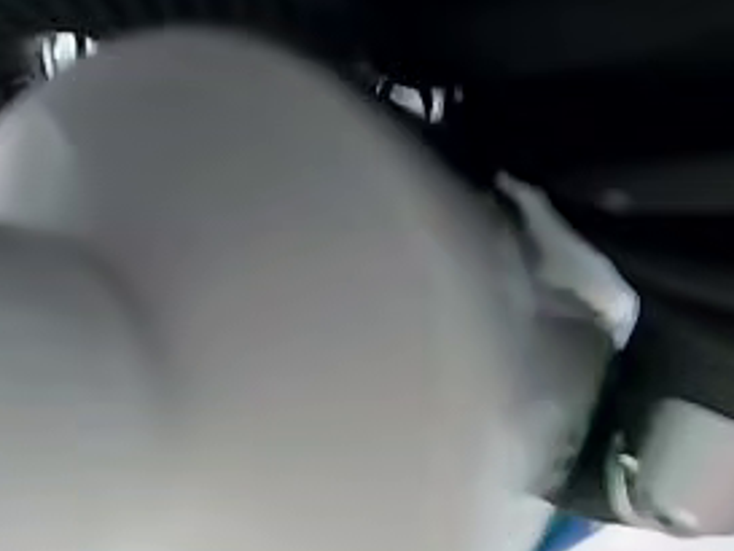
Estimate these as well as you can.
Query: Could you estimate how far the surface at (490,253) is from the camera?
Result: 83 mm
Query: Tell me the distance between the camera and the surface at (141,28).
Result: 77 mm
Query: Compute the depth of the surface at (313,176) in camera coordinates.
Result: 74 mm
Query: Which is closest to the camera between the surface at (256,420) and the surface at (568,240)?
Result: The surface at (256,420)
Query: Let me know the depth of the surface at (329,47).
Result: 75 mm
Query: Please estimate how far the surface at (256,420) lies from the surface at (490,253).
Result: 28 mm
